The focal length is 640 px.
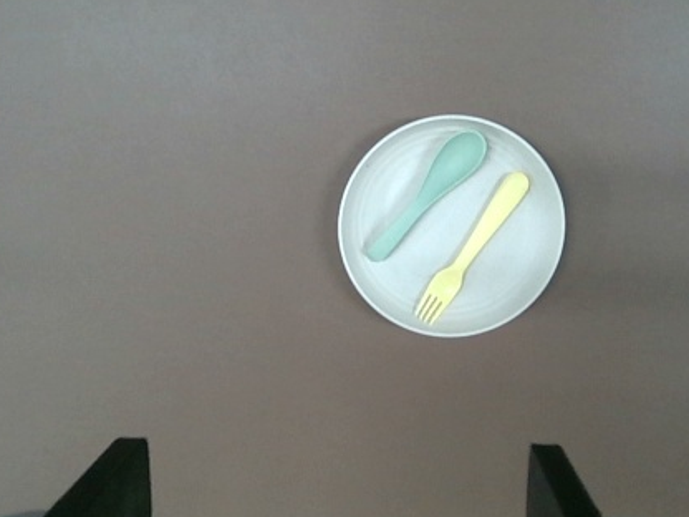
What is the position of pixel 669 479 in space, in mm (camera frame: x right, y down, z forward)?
(325, 221, 626)

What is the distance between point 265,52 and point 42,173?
0.237 meters

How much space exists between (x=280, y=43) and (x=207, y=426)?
376 millimetres

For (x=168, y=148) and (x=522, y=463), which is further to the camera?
(x=522, y=463)

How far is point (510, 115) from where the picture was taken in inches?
21.97

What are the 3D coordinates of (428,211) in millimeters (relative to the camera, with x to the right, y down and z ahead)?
(76, -43, 580)

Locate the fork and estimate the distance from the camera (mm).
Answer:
(471, 247), 577 mm

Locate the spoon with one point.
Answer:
[423, 196]

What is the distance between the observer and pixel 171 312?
62.7 cm

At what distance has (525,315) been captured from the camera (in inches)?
23.66

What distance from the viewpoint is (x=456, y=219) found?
1.900ft

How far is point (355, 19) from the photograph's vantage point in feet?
1.800

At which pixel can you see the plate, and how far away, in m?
(525,270), 0.579 m

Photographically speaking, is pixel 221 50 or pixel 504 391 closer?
pixel 221 50

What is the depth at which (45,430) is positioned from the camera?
0.668 meters

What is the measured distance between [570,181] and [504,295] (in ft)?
0.393

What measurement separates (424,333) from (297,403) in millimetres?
150

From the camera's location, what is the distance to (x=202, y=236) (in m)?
0.607

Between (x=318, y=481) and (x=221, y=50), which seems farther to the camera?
(x=318, y=481)

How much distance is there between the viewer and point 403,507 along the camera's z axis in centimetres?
65.8
